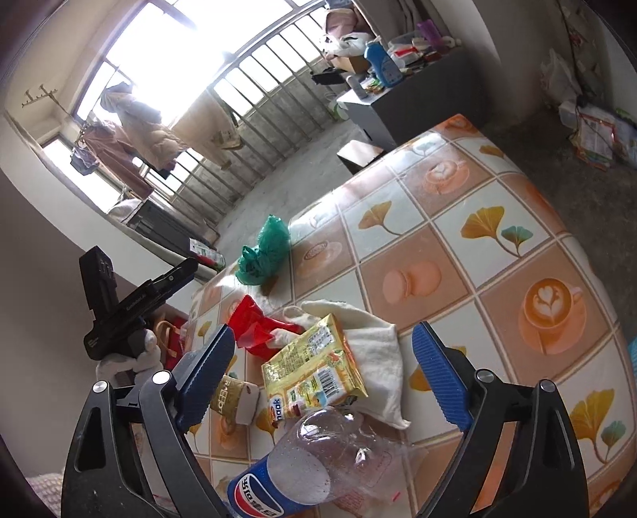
1. Is the distance from the camera to the spot at column 289, row 371 greater than the distance to the spot at column 176, row 110?
no
2. Camera-to-spot at column 466, row 391 range? Reply in plain English.
6.3 centimeters, roughly.
3. Of the spot at column 126, row 246 and the spot at column 331, row 229, which one is farther from the camera? Reply in plain English.
The spot at column 126, row 246 is the farther one.
